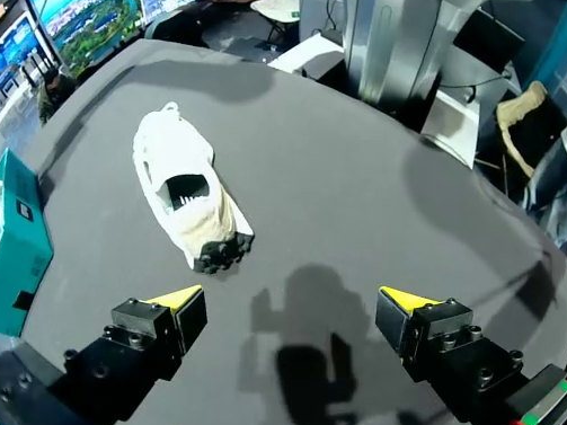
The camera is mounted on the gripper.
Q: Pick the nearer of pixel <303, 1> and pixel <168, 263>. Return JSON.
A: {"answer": "pixel <168, 263>"}
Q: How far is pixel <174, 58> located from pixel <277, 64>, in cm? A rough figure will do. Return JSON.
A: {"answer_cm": 42}
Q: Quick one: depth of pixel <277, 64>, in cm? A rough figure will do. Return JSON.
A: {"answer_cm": 79}
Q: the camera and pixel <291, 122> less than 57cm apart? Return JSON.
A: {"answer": true}
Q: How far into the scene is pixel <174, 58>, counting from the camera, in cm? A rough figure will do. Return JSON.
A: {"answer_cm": 51}
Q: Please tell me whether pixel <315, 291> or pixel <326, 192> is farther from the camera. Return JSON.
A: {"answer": "pixel <326, 192>"}
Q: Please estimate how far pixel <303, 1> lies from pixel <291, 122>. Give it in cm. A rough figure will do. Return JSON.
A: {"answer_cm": 101}
